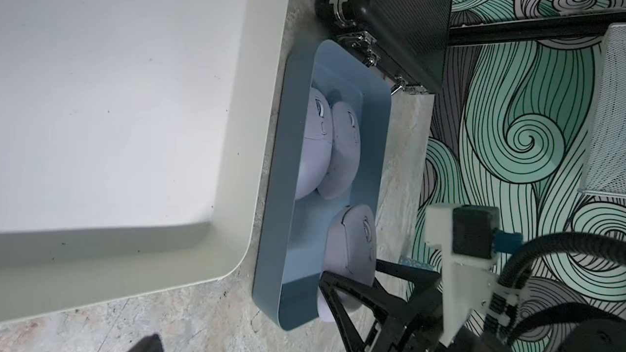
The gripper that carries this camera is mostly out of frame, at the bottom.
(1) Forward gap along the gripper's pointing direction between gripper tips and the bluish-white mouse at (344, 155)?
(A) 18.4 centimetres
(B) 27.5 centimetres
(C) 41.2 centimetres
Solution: B
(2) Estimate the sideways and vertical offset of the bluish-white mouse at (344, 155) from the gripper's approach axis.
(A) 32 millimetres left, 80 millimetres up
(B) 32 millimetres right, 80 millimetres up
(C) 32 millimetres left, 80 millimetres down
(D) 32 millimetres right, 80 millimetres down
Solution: D
